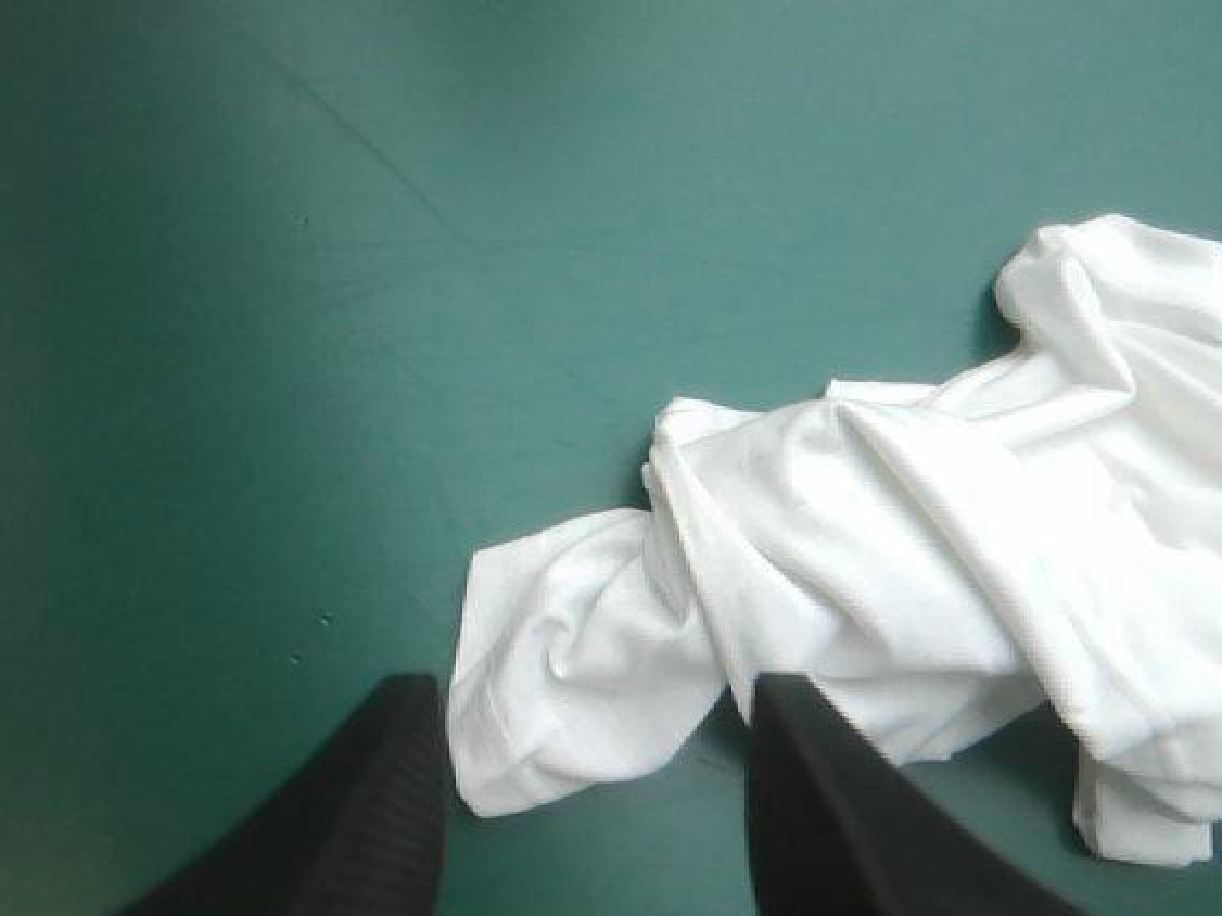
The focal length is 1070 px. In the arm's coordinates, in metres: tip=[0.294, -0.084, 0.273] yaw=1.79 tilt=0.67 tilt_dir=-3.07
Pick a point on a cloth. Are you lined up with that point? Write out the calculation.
Cloth: pixel (1073, 584)
Spot straight below the gripper: (528, 781)
Error right in the image: about 0.137 m
Error up in the image: about 0.044 m
Image right, in the arm's axes = (cos(yaw), sin(yaw)) = (cos(1.79), sin(1.79)) = (-0.217, 0.976)
Image up, in the arm's axes = (-sin(yaw), cos(yaw)) = (-0.976, -0.217)
Move = error right * image right + error up * image up = 0.137 * (-0.217, 0.976) + 0.044 * (-0.976, -0.217) = (-0.073, 0.124) m
New position = tip + move = (0.294, -0.084) + (-0.073, 0.124) = (0.221, 0.040) m
Distance to move = sqrt((-0.073)^2 + 0.124^2) = 0.144 m
Lined up (within 0.02 m)? 0.144 >= 0.02, so no
